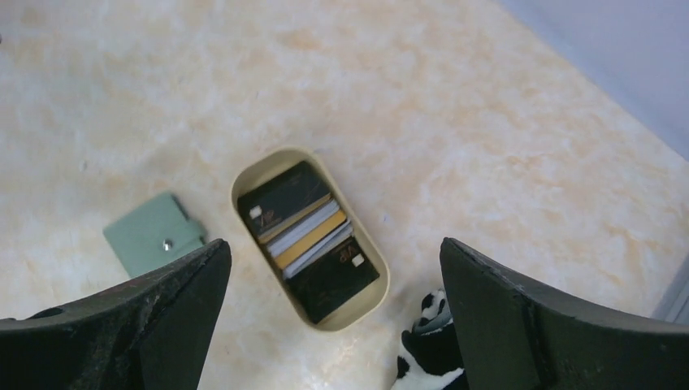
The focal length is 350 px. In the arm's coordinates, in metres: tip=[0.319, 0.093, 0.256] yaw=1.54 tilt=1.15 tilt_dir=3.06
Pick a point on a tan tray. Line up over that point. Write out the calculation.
Tan tray: pixel (283, 158)
Going straight down, the gripper lands at: (312, 276)
Gap right in the picture ≈ -0.036 m
Gap up in the picture ≈ 0.123 m
Picture right, in the arm's axes = (cos(yaw), sin(yaw)) = (cos(1.54), sin(1.54)) = (0.031, 1.000)
Picture up, in the arm's axes = (-sin(yaw), cos(yaw)) = (-1.000, 0.031)
Move = gap right * picture right + gap up * picture up = -0.036 * (0.031, 1.000) + 0.123 * (-1.000, 0.031) = (-0.124, -0.032) m
Target = tip + move = (0.319, 0.093) + (-0.124, -0.032) = (0.195, 0.061) m
Distance to move = sqrt((-0.124)^2 + (-0.032)^2) = 0.128 m
Lined up before the move (within 0.02 m)? 0.128 >= 0.02, so no
